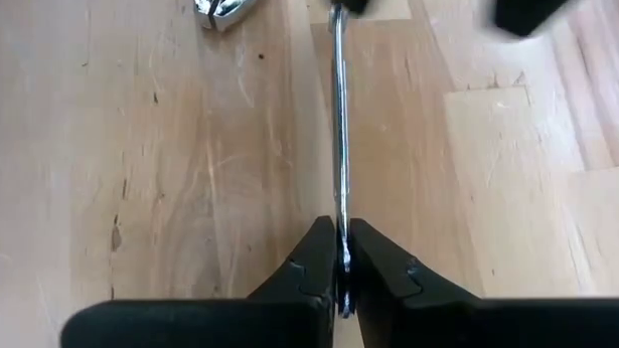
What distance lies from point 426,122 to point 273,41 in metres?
0.06

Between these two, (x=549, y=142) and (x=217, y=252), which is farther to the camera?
(x=549, y=142)

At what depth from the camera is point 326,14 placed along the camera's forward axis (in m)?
0.13

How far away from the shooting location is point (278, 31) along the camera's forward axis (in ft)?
0.41

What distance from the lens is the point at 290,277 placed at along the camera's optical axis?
66 millimetres

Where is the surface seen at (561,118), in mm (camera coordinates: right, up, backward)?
(102, 23, -131)

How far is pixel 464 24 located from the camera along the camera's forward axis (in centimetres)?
13.6

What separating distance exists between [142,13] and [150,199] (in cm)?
6.9

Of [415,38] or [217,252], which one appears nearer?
[217,252]

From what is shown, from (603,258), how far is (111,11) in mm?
200

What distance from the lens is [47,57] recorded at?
0.361 ft

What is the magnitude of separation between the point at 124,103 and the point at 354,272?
9.2cm

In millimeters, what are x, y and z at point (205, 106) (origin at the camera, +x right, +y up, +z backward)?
(-35, 23, -112)

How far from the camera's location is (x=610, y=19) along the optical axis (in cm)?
14.7

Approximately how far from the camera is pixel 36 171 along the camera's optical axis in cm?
10.1

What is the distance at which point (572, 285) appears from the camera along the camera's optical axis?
0.11 meters

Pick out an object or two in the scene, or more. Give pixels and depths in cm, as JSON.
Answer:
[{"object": "silver wrench", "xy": [338, 146], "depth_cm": 11.4}]
